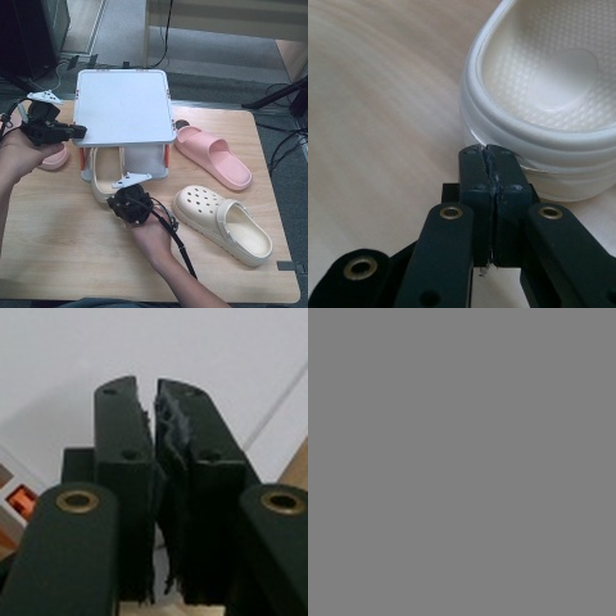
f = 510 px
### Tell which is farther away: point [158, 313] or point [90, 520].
Point [158, 313] is further.

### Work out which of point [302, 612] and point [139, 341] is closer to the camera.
The nearer one is point [302, 612].

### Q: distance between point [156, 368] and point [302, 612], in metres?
They're about 0.068 m apart.

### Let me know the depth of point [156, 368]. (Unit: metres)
It's about 0.113 m away.

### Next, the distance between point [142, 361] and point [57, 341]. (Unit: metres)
The distance is about 0.019 m.

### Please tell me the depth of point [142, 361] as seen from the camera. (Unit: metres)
Estimated at 0.113 m.

